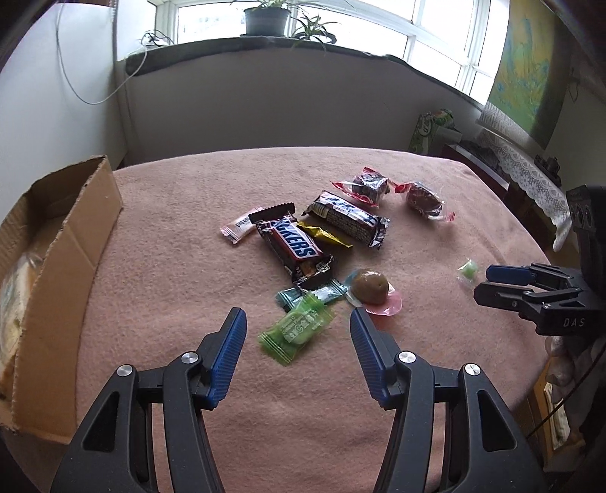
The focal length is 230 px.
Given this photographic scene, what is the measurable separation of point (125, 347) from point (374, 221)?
0.746 feet

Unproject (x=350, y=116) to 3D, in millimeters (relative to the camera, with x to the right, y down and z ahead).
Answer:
(185, -481, 714)

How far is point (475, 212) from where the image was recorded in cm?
28.6

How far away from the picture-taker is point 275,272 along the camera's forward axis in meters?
0.177

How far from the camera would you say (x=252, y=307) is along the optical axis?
154mm

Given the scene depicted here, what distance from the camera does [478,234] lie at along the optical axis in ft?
0.805

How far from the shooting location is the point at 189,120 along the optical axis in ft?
1.875

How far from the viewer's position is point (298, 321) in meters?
0.142

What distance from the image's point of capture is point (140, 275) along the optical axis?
0.513 ft

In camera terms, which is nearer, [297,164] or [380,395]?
[380,395]

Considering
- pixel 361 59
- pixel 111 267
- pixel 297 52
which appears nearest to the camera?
pixel 111 267

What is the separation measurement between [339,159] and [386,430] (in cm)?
32.0

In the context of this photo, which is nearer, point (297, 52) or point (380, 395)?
point (380, 395)

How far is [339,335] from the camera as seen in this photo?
0.480 feet

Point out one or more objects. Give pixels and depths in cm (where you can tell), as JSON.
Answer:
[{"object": "worn cardboard box", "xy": [64, 246]}, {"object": "yellow-green painting", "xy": [527, 64]}, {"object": "wide window", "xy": [435, 34]}, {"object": "potted plant", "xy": [266, 16]}, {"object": "white lace cloth", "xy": [531, 178]}, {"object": "tabletop", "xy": [227, 437], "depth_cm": 9.5}]

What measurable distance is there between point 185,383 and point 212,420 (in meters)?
0.063

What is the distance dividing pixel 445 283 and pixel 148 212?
301 mm

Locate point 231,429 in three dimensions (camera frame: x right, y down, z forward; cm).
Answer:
(-3.7, 9.9, 9.8)
